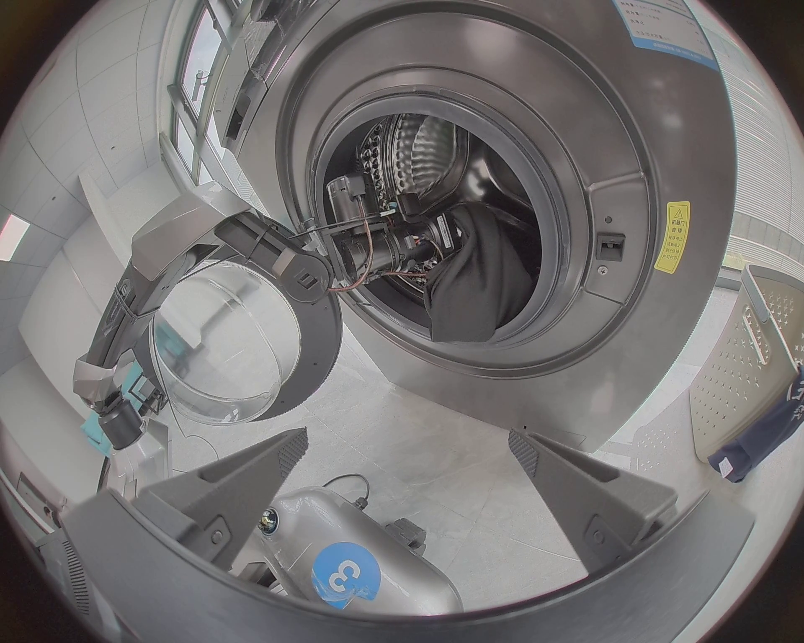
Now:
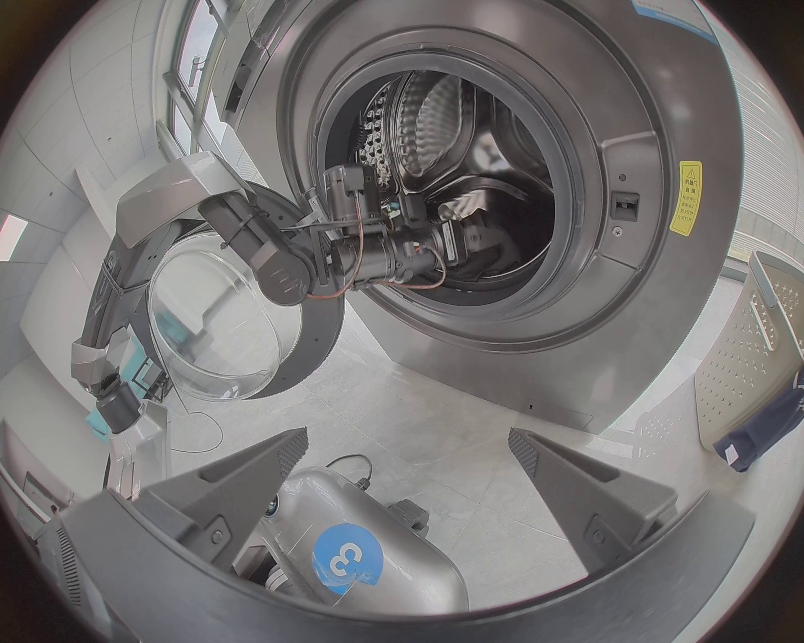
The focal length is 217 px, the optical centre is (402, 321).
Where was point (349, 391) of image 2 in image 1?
[346, 410]
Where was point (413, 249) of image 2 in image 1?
moved
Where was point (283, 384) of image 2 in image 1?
[282, 407]
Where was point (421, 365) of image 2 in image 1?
[419, 385]
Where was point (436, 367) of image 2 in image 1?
[432, 388]
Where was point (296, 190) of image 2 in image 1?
[295, 220]
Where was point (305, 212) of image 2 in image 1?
[304, 240]
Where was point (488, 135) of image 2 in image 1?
[481, 161]
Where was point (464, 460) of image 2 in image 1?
[461, 480]
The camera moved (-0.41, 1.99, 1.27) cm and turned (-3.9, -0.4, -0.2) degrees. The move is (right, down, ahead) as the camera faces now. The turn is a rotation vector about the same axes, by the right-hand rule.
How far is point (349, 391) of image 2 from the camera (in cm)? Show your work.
In image 1: (346, 410)
Lens distortion: small
Corrected for the turn = (346, 410) rotated by (3.9, 0.4, 0.2) degrees = (349, 393)
Shift in y = 393 - 391 = 2 px, too small to triangulate
Estimated depth ≈ 70.4 cm
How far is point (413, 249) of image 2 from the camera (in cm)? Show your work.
In image 1: it moved, so can't triangulate
Estimated depth ≈ 22.5 cm
